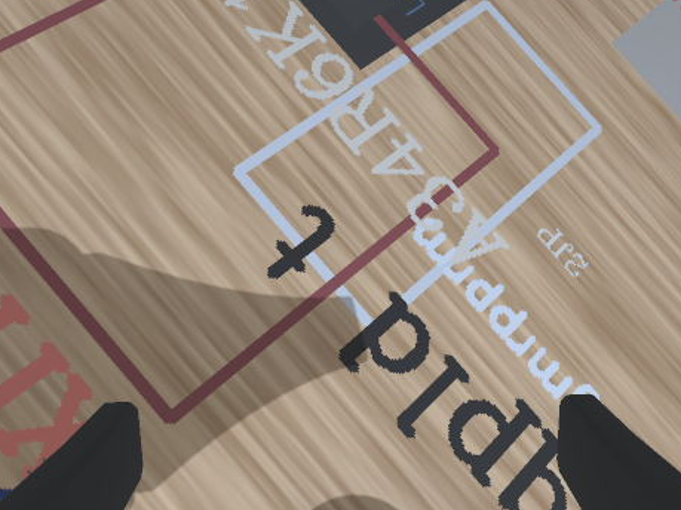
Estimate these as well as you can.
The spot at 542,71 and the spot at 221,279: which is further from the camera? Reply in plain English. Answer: I think the spot at 542,71.
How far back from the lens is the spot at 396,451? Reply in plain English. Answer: It's roughly 18.4 centimeters from the lens.
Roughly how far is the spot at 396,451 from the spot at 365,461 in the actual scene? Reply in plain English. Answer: My estimate is 0.9 centimeters.
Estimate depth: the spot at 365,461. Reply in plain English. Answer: Depth: 18.0 centimeters.
